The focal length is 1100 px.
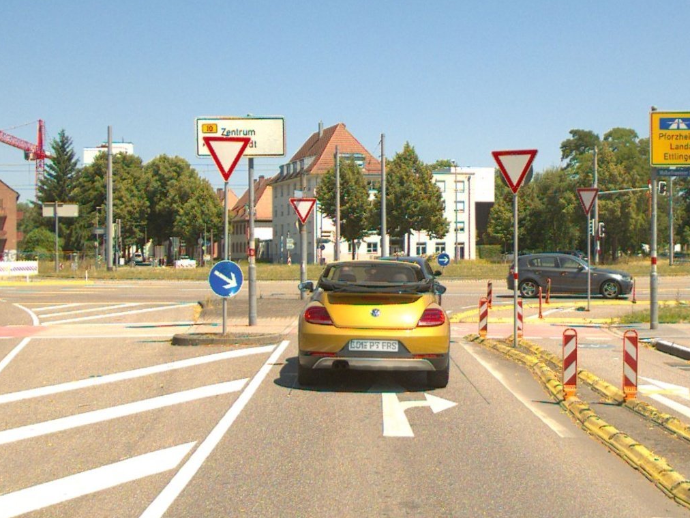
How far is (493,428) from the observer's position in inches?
389

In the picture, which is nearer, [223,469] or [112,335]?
[223,469]

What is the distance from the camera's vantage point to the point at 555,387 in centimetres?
1256

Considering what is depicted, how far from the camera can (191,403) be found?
37.5 feet

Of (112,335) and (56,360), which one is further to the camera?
(112,335)

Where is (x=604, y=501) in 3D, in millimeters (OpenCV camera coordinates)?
(1654, 1471, 6973)

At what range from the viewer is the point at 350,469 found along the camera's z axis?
7.96 m

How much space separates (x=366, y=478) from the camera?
7804mm

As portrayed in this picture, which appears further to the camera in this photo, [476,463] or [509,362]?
[509,362]

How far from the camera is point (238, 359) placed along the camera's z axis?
52.2 ft

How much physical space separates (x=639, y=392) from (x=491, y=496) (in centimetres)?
584

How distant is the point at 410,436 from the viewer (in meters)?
9.42

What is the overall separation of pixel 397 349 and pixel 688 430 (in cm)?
367

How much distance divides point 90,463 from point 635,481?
13.0ft

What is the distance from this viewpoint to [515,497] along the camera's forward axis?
7063 millimetres

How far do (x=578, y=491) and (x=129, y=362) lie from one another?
395 inches

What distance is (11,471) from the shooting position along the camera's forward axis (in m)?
8.10

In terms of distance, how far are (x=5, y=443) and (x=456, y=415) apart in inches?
161

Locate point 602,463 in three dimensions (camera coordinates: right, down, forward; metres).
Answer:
(1.94, 1.47, 8.23)

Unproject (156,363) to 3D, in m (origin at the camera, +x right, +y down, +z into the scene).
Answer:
(-2.67, 1.41, 15.81)

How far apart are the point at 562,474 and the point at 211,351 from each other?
9991 mm

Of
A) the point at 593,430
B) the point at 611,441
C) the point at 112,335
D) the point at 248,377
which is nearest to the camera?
the point at 611,441

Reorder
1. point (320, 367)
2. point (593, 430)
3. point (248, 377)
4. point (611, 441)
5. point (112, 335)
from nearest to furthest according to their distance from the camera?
point (611, 441) < point (593, 430) < point (320, 367) < point (248, 377) < point (112, 335)
